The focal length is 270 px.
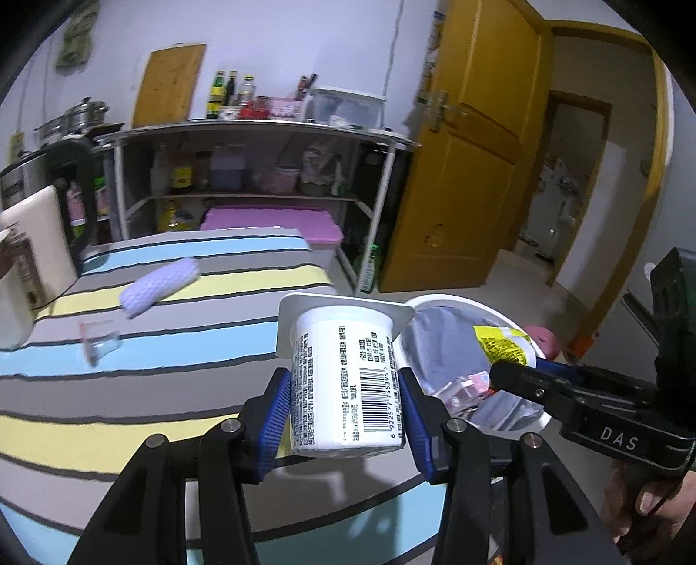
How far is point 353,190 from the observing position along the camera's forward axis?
117.0 cm

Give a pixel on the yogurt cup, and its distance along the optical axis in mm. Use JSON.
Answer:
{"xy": [346, 378], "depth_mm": 94}

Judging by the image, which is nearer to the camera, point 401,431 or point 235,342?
point 401,431

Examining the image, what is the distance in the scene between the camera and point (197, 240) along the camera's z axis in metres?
0.371

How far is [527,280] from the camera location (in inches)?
74.02

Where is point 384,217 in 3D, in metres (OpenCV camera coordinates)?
(0.172, -0.363, 1.108)

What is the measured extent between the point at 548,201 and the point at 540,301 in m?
1.538

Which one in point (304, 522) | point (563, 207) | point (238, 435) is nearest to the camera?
point (238, 435)

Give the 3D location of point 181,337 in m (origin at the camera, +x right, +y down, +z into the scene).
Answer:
(-0.157, 0.035, 0.222)

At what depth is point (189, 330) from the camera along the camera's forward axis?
0.231 metres

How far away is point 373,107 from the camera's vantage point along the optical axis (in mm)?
872

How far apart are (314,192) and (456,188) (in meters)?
0.614

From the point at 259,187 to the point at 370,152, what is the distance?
50.6 cm

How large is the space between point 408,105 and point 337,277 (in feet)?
3.165

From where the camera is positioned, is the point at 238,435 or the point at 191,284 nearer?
the point at 238,435

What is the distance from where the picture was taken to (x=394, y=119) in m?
1.091

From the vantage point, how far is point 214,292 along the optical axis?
28.4cm

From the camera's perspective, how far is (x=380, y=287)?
120.9 centimetres
